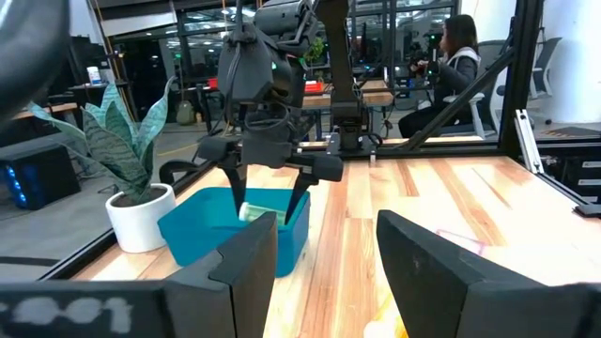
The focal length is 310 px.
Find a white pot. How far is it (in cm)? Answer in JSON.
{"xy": [134, 220], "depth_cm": 43.5}
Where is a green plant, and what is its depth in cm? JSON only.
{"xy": [119, 142], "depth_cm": 38.6}
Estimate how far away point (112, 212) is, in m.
0.439
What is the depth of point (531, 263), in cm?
36.0
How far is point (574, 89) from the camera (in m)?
3.716
